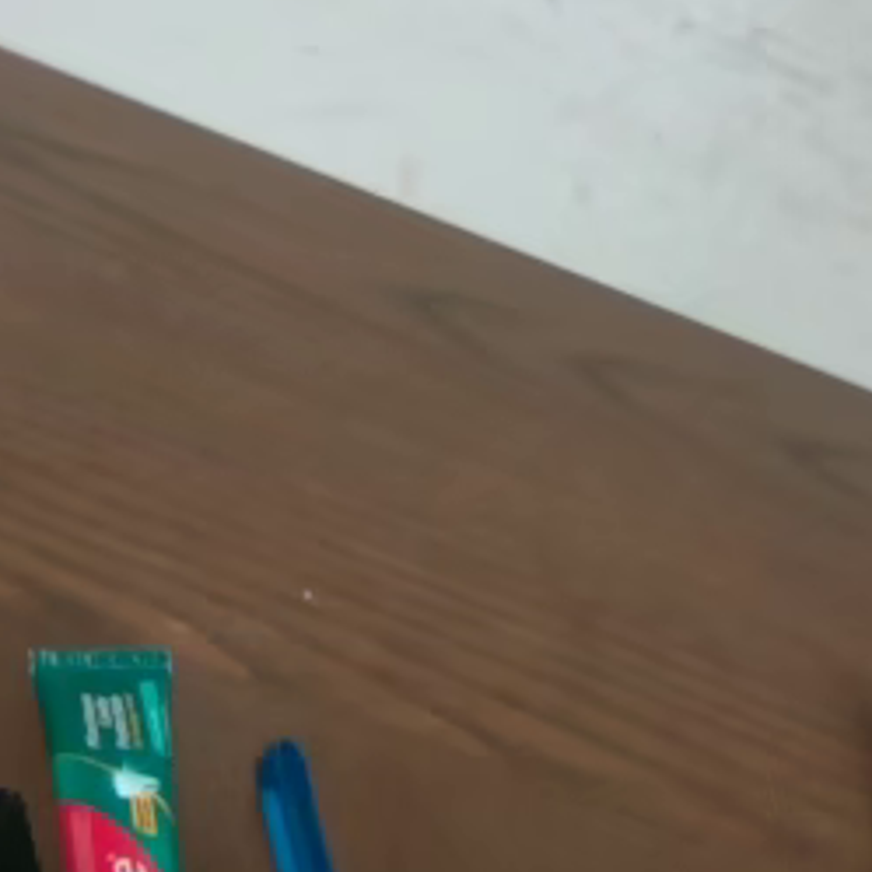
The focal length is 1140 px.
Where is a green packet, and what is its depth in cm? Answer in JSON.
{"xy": [103, 684], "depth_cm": 28.5}
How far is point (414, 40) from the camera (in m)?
0.567
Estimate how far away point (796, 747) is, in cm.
38.1
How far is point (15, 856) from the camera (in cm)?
9.2
